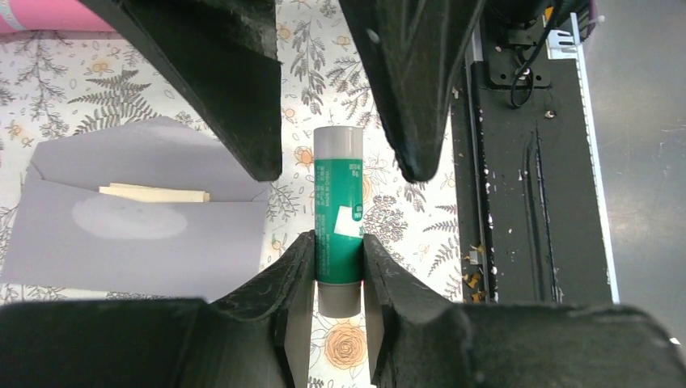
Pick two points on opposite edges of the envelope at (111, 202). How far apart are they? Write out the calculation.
Actual span ≈ 22.1 cm
Opposite edges: (22, 194), (264, 216)
Span in the image = √((264 - 22)² + (216 - 194)²) = 243 px
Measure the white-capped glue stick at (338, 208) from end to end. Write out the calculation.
Actual span ≈ 7.2 cm
Opposite edges: (338, 126), (339, 317)
Span in the image = √((339 - 338)² + (317 - 126)²) = 191 px
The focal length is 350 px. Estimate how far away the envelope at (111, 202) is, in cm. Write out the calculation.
Distance from the camera = focal length · actual span / span in the image = 350 · 22.1 / 243 = 31.8 cm
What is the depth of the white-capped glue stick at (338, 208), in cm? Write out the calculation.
Distance from the camera = focal length · actual span / span in the image = 350 · 7.2 / 191 = 13.2 cm
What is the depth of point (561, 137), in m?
0.368
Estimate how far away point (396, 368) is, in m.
0.061
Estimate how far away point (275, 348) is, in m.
0.063
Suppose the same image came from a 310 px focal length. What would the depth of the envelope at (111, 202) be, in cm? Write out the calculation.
Distance from the camera = focal length · actual span / span in the image = 310 · 22.1 / 243 = 28.2 cm
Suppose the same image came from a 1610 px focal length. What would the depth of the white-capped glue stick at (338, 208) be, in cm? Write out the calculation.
Distance from the camera = focal length · actual span / span in the image = 1610 · 7.2 / 191 = 60.7 cm
